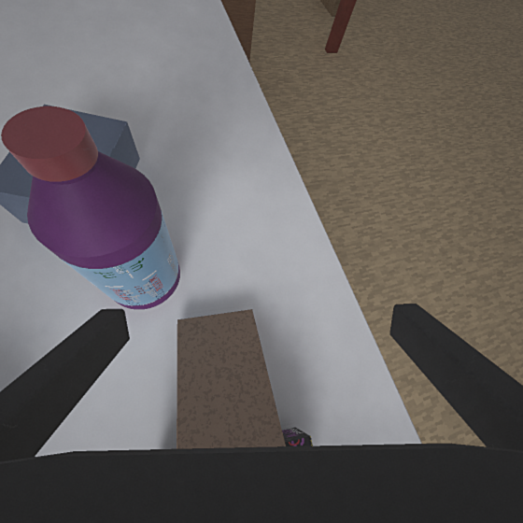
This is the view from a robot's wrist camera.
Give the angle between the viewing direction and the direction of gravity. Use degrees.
26
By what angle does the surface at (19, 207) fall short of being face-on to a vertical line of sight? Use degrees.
90
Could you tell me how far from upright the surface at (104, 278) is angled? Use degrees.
0
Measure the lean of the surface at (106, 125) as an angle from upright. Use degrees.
90
